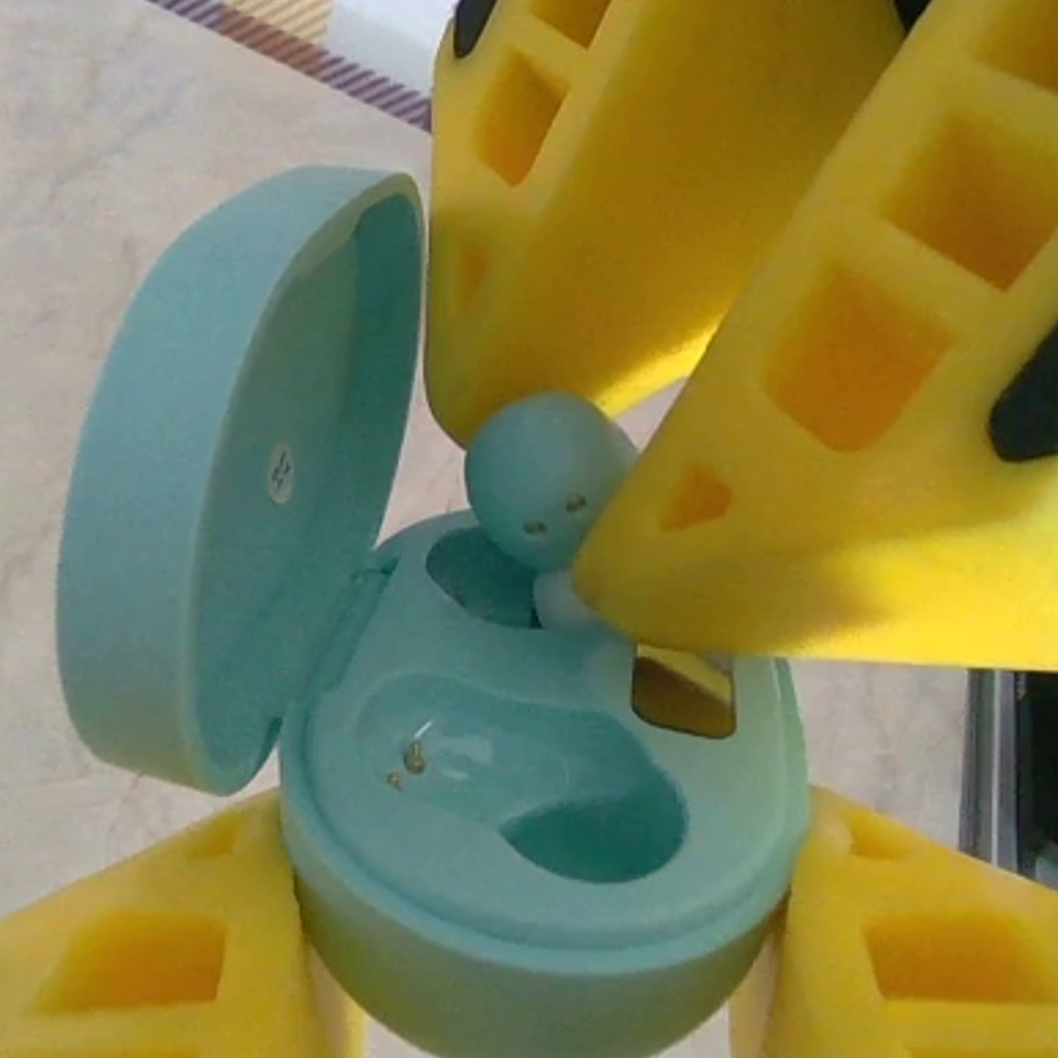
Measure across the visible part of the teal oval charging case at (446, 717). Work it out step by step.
True size ≈ 6.0 cm
Edges: (130, 310), (689, 1028)
Size in pixels = √((689 − 130)² + (1028 − 310)²) = 910 px
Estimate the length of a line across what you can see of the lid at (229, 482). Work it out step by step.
True size ≈ 4.6 cm
Edges: (157, 775), (308, 170)
Size in pixels = √((308 − 157)² + (775 − 170)²) = 624 px
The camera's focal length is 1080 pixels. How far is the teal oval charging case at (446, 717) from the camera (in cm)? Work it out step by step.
Distance = focal length × true size ÷ size in pixels = 1080 × 6.0 ÷ 910 = 7.1 cm
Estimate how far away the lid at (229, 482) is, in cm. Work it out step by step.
Distance = focal length × true size ÷ size in pixels = 1080 × 4.6 ÷ 624 = 8.0 cm
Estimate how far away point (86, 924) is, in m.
0.067
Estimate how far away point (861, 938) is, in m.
0.067
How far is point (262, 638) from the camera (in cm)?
8.4
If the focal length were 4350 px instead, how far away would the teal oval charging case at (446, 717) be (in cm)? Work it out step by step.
Distance = focal length × true size ÷ size in pixels = 4350 × 6.0 ÷ 910 = 28.7 cm
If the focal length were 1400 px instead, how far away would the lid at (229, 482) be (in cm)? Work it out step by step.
Distance = focal length × true size ÷ size in pixels = 1400 × 4.6 ÷ 624 = 10.3 cm
